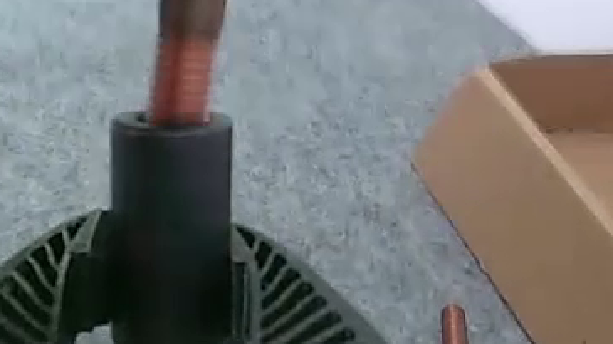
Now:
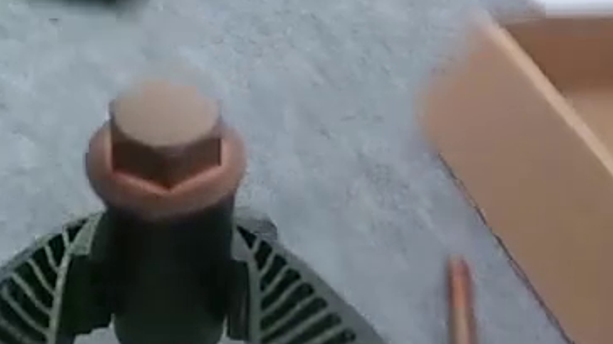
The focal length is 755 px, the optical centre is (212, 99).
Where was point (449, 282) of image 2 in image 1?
[445, 328]
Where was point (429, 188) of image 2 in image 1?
[424, 227]
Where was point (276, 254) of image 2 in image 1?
on the gripper
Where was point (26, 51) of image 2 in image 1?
[34, 93]
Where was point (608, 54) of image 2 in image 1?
[600, 94]
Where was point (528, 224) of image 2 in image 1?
[520, 263]
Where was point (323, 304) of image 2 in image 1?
on the gripper
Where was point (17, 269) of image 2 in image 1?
on the gripper
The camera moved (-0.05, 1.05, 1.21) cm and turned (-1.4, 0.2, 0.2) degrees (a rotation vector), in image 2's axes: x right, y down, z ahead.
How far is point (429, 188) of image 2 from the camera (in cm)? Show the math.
Same point in image 1: (424, 227)
Lens distortion: small
With the camera's turn undone = (424, 227) rotated by (1.4, -0.2, -0.2) degrees = (421, 207)
Disparity in y = 207 - 188 = 19 px
Pixels from centre = 207 - 99 = 108 px
Depth = (focal length * move down - pixels from centre * move ahead) / disparity = (755 * 1.05 - 108 * 1.21) / 19 = (792.75 - 130.68) / 19 = 662.07 / 19 = 34.8 cm
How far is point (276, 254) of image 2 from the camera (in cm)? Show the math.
Same point in image 1: it moves with the camera, so can't triangulate
Depth ≈ 11.7 cm
